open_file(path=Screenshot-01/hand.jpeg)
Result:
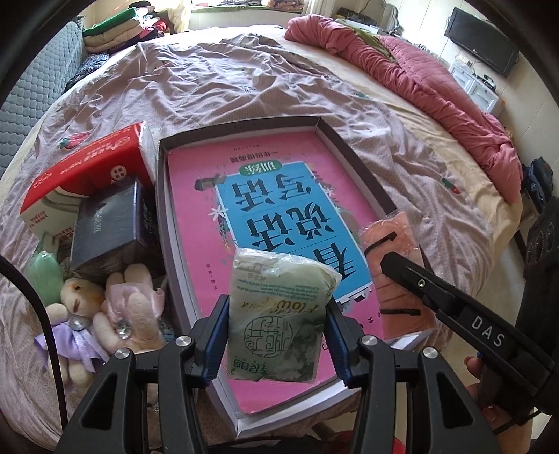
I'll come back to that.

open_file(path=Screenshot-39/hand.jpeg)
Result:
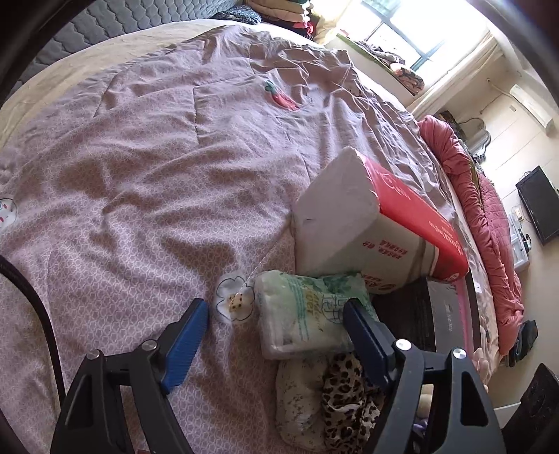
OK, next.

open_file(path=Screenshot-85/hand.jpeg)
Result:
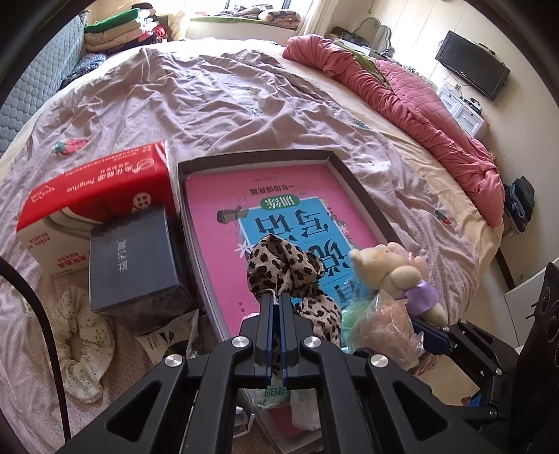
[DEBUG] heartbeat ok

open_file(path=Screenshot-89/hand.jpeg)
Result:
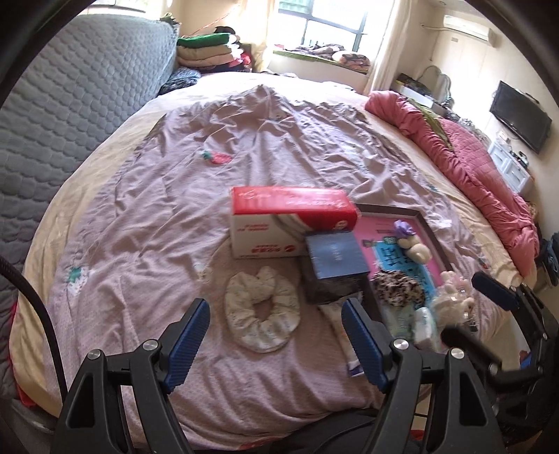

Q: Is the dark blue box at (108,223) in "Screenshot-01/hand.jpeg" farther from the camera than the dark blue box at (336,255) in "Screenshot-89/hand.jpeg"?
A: no
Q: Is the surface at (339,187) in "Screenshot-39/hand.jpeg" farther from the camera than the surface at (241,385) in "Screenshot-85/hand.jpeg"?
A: yes
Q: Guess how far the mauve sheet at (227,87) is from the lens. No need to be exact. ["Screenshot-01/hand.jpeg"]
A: about 35 cm
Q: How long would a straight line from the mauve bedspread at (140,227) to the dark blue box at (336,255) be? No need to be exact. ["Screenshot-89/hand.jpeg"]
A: about 30 cm
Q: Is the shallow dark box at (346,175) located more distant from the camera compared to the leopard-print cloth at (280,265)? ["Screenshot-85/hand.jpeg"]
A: yes
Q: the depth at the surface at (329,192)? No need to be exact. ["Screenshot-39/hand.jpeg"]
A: about 15 cm
